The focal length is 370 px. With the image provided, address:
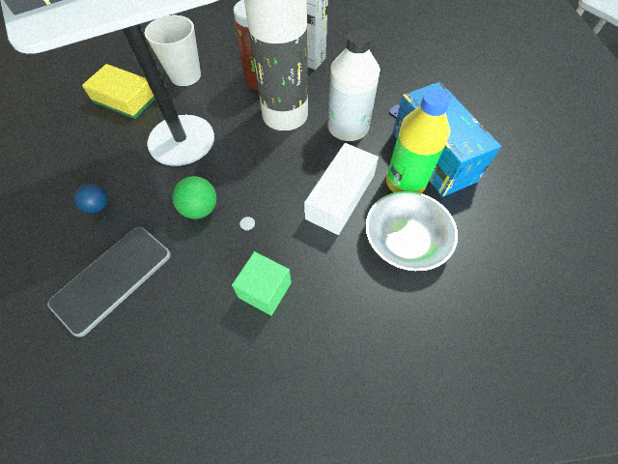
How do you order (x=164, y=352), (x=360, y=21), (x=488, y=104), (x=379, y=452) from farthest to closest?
1. (x=360, y=21)
2. (x=488, y=104)
3. (x=164, y=352)
4. (x=379, y=452)

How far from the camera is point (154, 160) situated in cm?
56.0

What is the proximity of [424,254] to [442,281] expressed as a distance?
4.1 centimetres

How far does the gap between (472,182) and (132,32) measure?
0.475 m

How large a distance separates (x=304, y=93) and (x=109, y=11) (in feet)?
0.889

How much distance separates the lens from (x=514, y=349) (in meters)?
0.422

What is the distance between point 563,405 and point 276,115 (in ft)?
1.693

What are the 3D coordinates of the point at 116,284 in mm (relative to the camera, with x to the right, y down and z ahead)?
(-240, 65, 455)

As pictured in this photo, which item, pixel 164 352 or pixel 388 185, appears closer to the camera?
pixel 164 352

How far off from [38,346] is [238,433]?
0.258 metres

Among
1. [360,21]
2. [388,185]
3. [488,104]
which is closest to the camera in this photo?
[388,185]

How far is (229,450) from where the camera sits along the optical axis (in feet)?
1.232

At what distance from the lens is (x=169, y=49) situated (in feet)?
1.868

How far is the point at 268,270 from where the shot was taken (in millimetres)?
420

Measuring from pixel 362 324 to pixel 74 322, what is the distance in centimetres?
34.1

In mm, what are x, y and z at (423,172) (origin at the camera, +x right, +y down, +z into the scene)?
(149, -77, 476)

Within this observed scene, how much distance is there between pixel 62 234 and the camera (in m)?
0.500

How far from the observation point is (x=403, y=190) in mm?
514

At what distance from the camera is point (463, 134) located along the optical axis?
479 millimetres

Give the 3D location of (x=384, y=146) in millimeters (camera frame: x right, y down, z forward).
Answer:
(118, -133, 571)

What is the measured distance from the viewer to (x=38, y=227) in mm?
505

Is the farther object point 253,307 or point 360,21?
point 360,21
